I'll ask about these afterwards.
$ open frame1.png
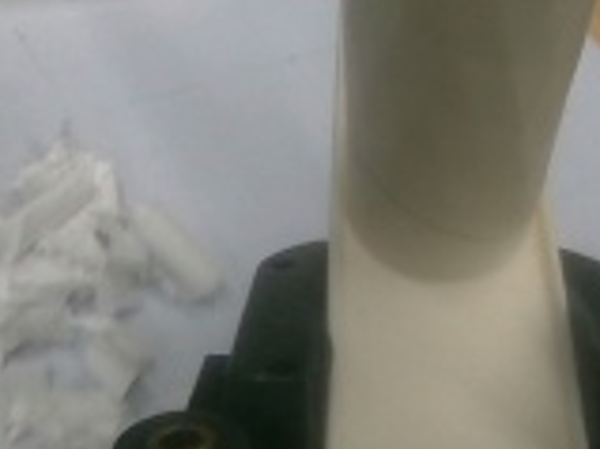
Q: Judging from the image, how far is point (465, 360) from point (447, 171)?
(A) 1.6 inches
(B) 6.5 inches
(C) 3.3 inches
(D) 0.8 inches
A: (D)
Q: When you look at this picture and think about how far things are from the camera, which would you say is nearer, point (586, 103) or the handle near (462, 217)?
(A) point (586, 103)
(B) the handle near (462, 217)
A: (B)
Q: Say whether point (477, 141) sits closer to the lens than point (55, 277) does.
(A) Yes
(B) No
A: (A)
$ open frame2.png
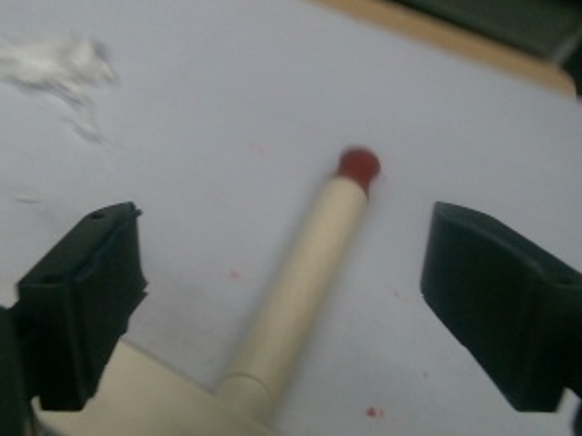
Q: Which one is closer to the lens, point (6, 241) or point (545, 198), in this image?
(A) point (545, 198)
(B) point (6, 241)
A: (B)
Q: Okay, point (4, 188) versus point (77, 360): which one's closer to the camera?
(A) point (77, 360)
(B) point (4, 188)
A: (A)
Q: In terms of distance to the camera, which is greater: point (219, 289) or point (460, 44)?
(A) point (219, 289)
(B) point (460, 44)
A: (B)
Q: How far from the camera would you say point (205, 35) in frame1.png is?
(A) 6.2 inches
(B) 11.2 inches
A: (B)
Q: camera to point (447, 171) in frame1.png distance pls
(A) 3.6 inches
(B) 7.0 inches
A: (A)
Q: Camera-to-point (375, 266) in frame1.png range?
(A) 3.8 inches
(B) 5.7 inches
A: (A)
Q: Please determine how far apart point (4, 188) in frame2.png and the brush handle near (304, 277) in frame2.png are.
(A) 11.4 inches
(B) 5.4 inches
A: (B)
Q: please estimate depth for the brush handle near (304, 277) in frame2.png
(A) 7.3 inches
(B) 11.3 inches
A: (A)
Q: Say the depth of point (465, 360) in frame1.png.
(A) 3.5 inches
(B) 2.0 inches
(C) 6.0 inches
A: (A)
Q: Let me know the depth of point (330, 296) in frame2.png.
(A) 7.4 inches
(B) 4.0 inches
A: (A)
